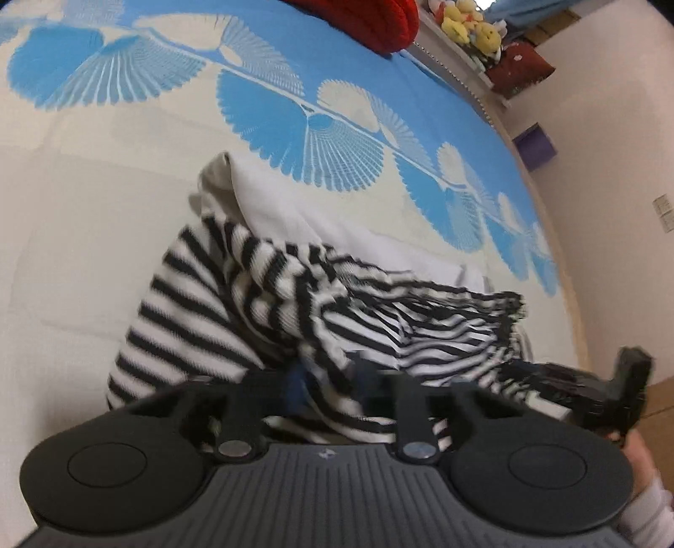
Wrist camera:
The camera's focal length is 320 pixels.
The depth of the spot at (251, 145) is 30 cm.
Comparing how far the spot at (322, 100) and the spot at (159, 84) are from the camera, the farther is the spot at (322, 100).
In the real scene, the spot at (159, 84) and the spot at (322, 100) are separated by 25 cm, point to point.
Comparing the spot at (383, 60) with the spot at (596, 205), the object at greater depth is the spot at (596, 205).
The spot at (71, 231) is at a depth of 17 cm.
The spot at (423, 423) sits 7 cm from the camera.
